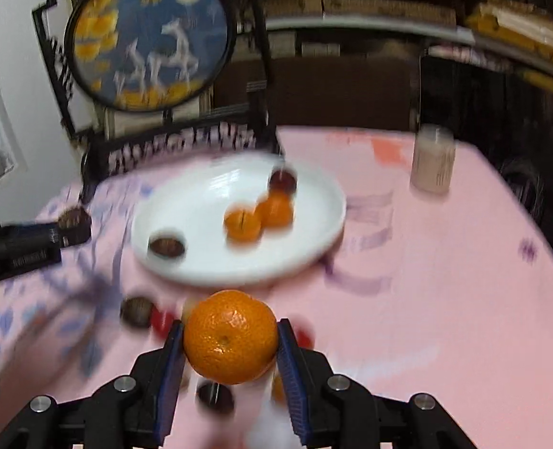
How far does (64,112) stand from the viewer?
16.79 inches

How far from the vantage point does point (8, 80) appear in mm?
769

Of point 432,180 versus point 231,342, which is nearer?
point 231,342

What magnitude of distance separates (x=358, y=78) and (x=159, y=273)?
1.056 metres

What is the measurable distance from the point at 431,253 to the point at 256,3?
0.467 meters

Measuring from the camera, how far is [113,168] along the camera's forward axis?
20.64 inches

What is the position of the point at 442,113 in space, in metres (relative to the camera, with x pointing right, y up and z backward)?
(0.629, 0.419, -0.917)

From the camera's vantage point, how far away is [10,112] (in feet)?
2.738

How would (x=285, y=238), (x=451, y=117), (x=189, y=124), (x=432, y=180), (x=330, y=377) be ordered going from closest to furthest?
(x=330, y=377)
(x=285, y=238)
(x=432, y=180)
(x=189, y=124)
(x=451, y=117)

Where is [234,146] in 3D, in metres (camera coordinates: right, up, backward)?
(-0.078, 0.153, -0.556)

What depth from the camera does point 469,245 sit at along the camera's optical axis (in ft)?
1.002

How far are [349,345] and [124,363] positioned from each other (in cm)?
19.7

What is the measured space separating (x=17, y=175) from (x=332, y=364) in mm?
1453

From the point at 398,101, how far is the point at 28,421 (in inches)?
48.81

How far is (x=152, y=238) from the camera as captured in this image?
33.1 centimetres

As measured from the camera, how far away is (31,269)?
0.439ft

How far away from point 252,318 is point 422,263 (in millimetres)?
247

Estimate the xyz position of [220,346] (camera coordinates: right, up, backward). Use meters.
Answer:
(-0.020, -0.045, -0.102)

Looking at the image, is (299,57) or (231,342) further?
(299,57)

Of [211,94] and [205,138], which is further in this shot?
[211,94]

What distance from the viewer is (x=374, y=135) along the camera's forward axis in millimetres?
602

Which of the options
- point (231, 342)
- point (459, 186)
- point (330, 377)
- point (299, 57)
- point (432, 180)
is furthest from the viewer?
point (299, 57)

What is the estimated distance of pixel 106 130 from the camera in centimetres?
133.8
